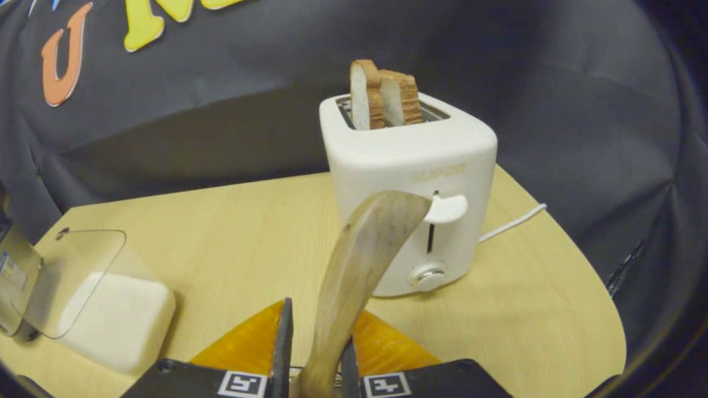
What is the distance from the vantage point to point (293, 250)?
1.067ft

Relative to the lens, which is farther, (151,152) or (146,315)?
(151,152)

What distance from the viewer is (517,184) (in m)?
0.42

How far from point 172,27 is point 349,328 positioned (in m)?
0.55

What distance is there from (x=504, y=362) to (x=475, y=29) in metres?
0.50

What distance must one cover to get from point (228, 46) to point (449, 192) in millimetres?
403

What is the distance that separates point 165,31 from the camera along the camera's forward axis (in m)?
0.30

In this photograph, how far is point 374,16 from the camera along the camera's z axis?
1.041ft

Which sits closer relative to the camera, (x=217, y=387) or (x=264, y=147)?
(x=217, y=387)

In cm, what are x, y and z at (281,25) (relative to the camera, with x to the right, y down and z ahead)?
(-9.4, -29.9, 31.9)

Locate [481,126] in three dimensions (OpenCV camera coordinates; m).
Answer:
(0.108, -0.068, 0.202)

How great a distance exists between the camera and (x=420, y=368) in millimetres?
75

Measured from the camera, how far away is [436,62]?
37.0cm

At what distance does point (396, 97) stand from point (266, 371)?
0.862ft

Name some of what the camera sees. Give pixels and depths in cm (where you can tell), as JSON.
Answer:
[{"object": "rice box", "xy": [114, 318]}, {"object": "wooden spoon", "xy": [357, 260], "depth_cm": 9.7}]

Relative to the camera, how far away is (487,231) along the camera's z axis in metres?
0.33

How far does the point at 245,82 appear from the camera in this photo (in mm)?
379
